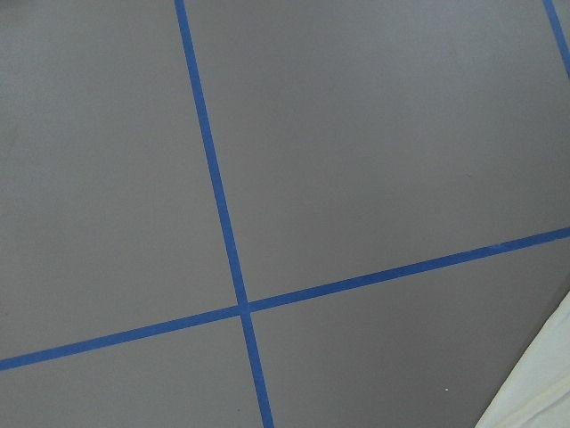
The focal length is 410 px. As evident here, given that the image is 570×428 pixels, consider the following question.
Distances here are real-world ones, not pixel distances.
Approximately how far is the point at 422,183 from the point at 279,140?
15.5 cm

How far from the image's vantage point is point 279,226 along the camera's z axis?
0.42m

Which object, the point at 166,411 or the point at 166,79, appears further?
the point at 166,79

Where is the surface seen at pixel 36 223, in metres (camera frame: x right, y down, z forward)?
(-0.250, 0.007, 0.416)

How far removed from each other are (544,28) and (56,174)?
1.789 ft

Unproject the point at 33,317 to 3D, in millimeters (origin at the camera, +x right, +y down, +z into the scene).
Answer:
(-247, 99, 405)

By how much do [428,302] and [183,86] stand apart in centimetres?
33.7

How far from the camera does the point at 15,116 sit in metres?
0.43

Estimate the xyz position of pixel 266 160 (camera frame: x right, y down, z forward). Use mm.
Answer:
(-19, -58, 429)

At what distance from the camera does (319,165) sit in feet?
1.41

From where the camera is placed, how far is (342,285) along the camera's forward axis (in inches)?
16.39

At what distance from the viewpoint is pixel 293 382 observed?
404mm

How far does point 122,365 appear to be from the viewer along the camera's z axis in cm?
40.2

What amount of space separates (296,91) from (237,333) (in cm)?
25.5

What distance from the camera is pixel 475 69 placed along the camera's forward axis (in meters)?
0.45

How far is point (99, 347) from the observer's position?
40.3cm

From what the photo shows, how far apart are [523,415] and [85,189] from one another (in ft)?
1.60

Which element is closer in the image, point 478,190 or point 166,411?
point 166,411

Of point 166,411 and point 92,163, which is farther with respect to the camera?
point 92,163

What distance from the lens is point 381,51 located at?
0.45 metres

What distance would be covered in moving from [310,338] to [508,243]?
225 mm
